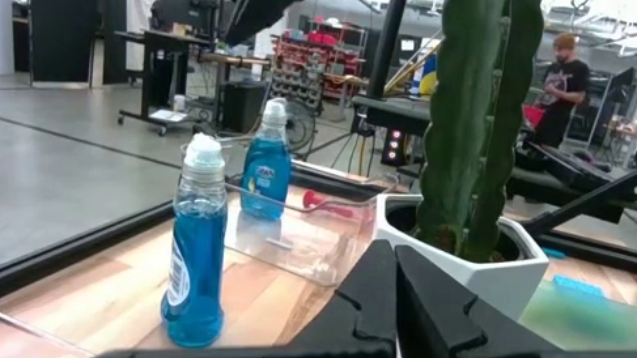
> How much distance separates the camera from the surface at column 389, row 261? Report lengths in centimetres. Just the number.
9.0
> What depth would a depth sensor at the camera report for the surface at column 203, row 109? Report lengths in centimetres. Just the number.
368.8
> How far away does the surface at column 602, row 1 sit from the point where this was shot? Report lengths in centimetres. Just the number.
343.8
